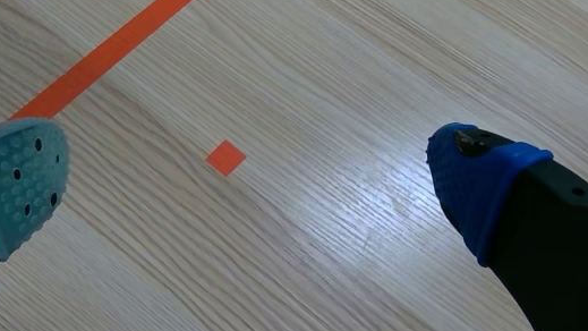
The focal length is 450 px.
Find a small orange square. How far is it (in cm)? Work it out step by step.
Location: (226, 158)
Opposite edges: (216, 168), (236, 148)
Apparent span = √((236 − 216)² + (168 − 148)²) = 28 px
Physical span ≈ 1.9 cm
Depth = focal length × physical span / apparent span = 450 × 1.9 / 28 = 30.5 cm
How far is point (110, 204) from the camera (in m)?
0.275
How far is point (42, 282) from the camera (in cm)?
25.1
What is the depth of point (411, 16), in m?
0.376
